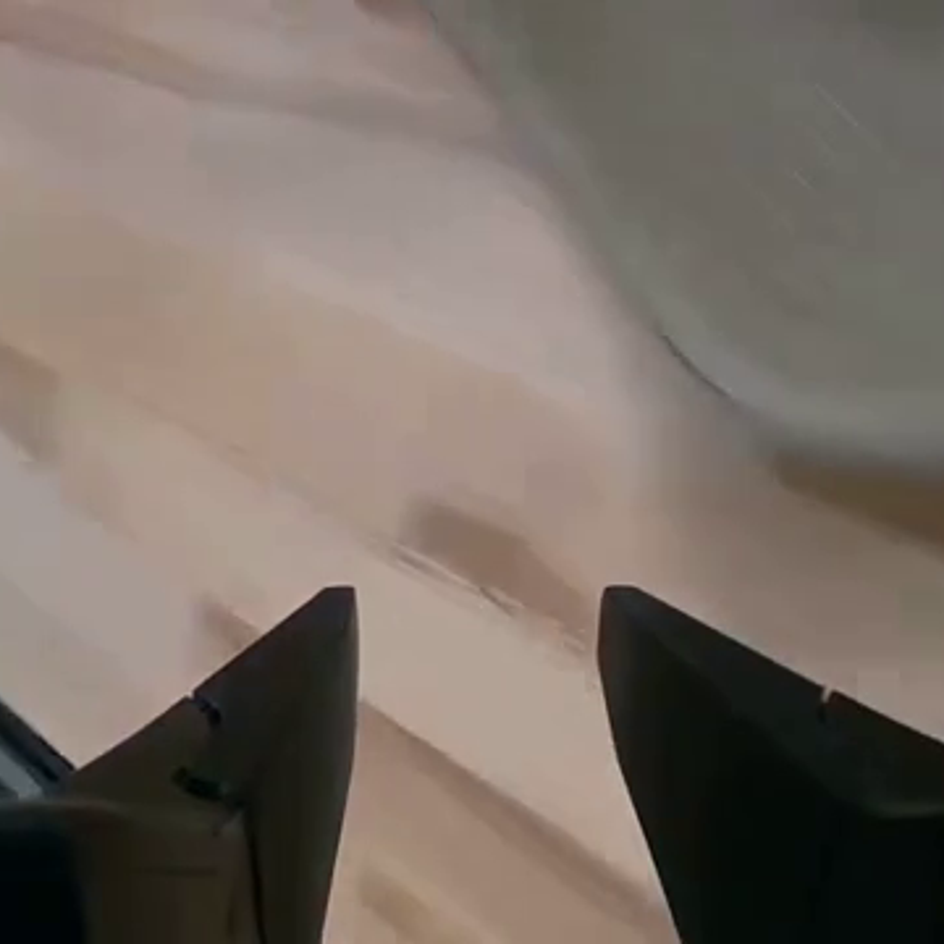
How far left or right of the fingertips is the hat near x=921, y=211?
Maybe 6.1 cm to the right.
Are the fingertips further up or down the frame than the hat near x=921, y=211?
In the frame, the fingertips appear further down.
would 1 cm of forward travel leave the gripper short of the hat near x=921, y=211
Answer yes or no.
Yes
